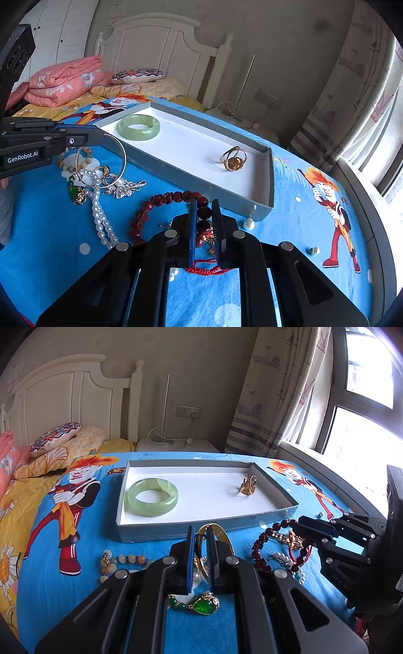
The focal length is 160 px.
Q1. Judge whether the silver brooch at (125, 187) lies more than 410 mm away from the camera.
[A] No [B] Yes
A1. A

Q2. Tell me the distance from the camera to point (159, 199).
[A] 149 mm [B] 98 mm
A2. A

Q3. What's the camera depth reading for the small stud at (312, 250)?
[A] 22 mm [B] 42 mm [C] 152 mm [D] 80 mm
A3. C

Q4. How much more remote from the camera is point (155, 47) than the single pearl at (249, 223)?
[A] 403 mm [B] 774 mm [C] 210 mm [D] 1486 mm
A4. B

